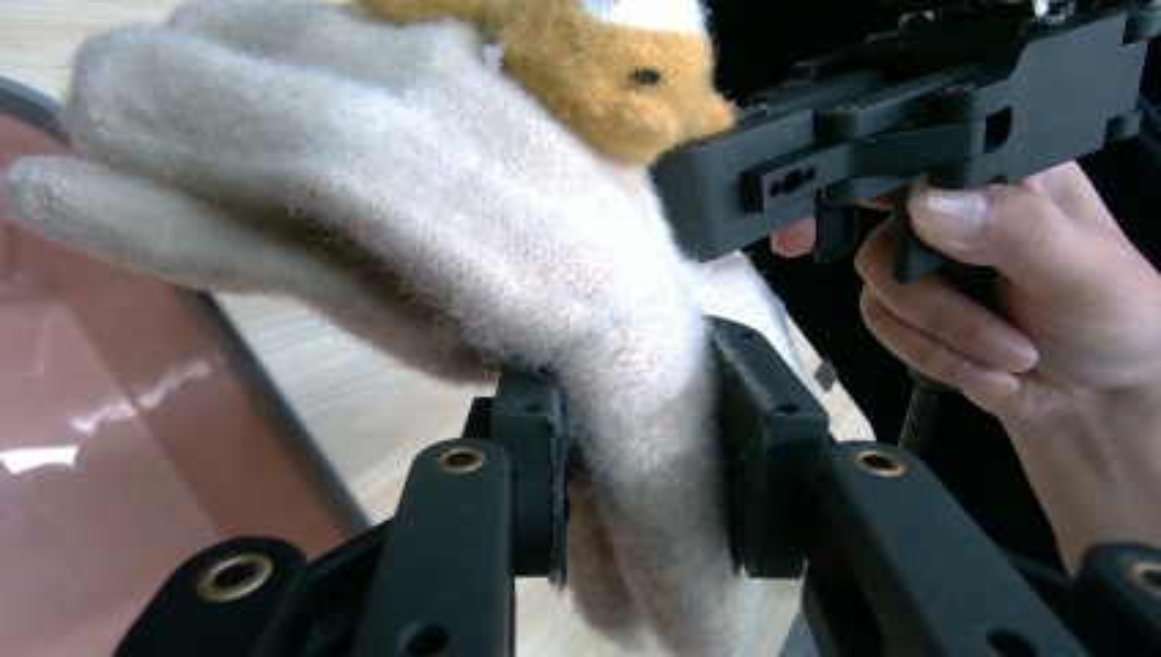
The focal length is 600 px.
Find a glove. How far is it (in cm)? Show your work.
Pixel: (313, 160)
Opposite edges: (113, 33), (712, 452)
Size in pixels = √((712 - 113)² + (452 - 33)²) = 731 px
Physical size ≈ 10.7 cm
Distance = focal length × physical size / size in pixels = 600 × 10.7 / 731 = 8.8 cm
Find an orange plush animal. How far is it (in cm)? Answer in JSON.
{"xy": [611, 58], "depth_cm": 11.1}
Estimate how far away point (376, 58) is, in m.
0.090
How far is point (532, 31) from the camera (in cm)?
10.4
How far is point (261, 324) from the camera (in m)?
0.282
